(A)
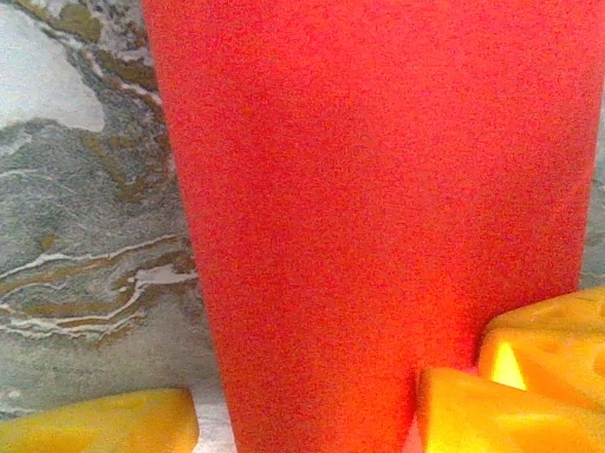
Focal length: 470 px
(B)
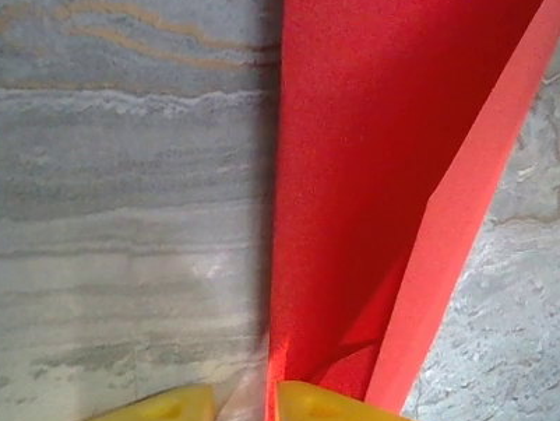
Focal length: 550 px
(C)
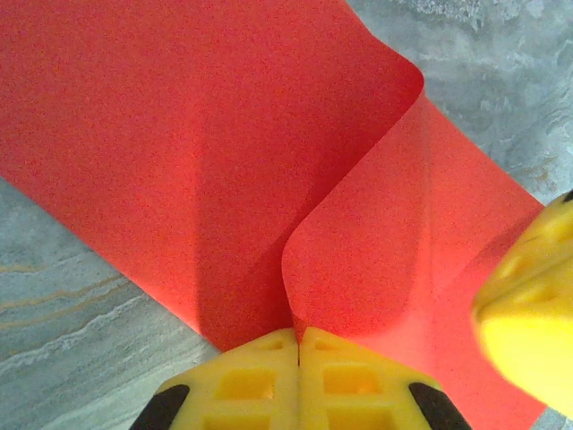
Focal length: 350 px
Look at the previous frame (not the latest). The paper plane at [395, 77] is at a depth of 10.0 centimetres.
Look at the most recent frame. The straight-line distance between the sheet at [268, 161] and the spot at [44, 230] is 5.4 centimetres.
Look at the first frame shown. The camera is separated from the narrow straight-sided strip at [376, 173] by 8.0 centimetres.
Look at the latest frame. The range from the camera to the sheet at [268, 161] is 9.4 centimetres.
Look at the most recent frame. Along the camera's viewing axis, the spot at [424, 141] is 11.2 centimetres out.
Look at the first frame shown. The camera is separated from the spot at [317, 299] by 8.3 centimetres.
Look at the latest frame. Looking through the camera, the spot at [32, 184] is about 7.4 centimetres away.
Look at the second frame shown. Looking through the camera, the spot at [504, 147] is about 12.8 centimetres away.
